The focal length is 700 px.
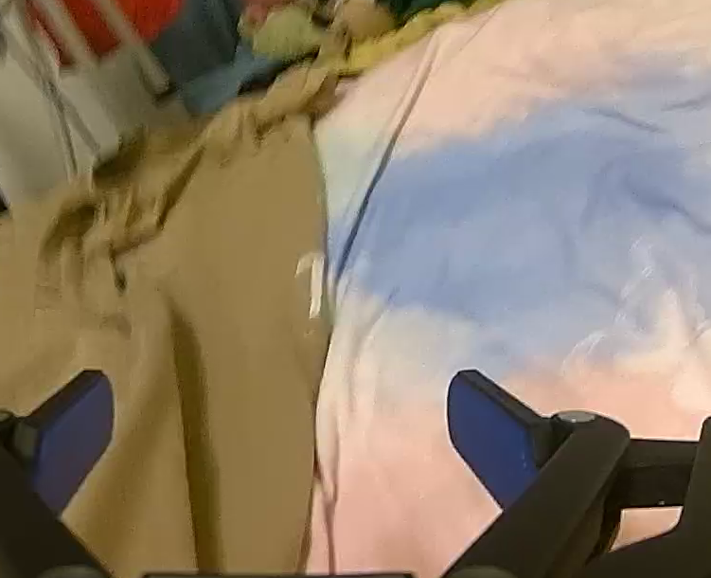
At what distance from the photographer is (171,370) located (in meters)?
0.404

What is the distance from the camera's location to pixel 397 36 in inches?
44.27

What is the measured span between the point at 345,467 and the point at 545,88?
31.5cm

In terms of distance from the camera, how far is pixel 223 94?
135.8 cm

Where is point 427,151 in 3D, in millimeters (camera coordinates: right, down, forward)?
(52, -98, 496)

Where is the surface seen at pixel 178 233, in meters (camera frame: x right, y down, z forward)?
(-0.132, -0.041, 0.513)

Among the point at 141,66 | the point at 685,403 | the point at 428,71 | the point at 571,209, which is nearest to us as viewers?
the point at 685,403

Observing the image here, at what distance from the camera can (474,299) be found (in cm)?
37.4

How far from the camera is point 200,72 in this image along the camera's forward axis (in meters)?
1.505

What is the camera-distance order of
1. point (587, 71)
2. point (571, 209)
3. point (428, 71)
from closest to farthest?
point (571, 209) → point (587, 71) → point (428, 71)

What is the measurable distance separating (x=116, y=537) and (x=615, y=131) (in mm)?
375

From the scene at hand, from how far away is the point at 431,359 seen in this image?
0.355 meters

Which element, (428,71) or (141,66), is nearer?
(428,71)

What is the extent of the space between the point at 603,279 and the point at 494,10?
327 millimetres

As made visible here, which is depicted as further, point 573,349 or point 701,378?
point 573,349

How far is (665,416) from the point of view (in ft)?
0.888

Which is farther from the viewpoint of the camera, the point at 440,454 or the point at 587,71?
the point at 587,71

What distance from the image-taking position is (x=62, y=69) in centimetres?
123.9

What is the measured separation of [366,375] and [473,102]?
25.4 centimetres

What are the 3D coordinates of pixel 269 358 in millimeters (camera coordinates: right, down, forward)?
(-47, 39, 388)

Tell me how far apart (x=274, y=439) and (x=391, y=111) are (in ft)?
1.004

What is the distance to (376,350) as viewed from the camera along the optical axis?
1.229 ft

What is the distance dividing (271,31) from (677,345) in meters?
1.193
